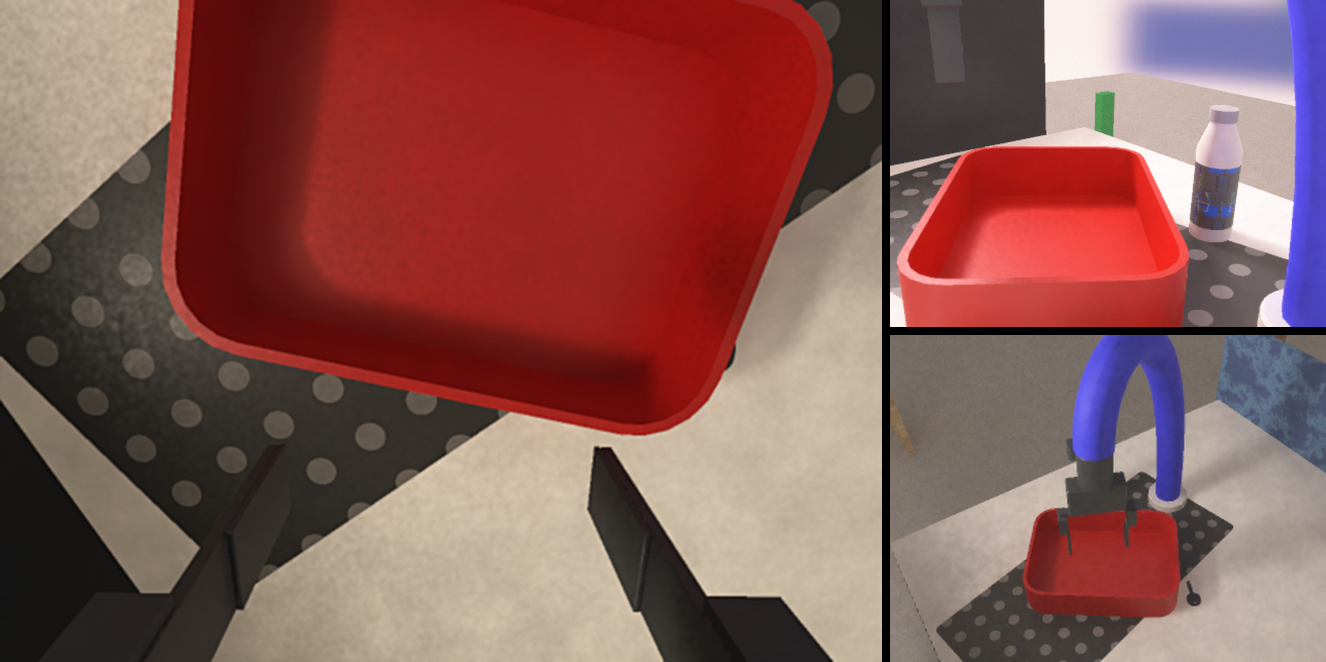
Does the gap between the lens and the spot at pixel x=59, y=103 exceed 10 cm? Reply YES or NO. YES
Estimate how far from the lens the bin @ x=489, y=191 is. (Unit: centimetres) around 29.9 cm
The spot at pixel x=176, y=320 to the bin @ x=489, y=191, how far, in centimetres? around 22.1 cm
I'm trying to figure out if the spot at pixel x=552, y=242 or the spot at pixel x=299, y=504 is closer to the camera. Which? the spot at pixel x=552, y=242
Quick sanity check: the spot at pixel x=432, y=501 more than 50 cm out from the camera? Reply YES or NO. NO
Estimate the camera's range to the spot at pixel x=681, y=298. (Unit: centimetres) around 30.6 cm
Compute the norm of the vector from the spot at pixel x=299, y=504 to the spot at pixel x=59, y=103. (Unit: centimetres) around 29.8 cm
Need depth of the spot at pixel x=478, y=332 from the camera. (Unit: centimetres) around 32.3 cm
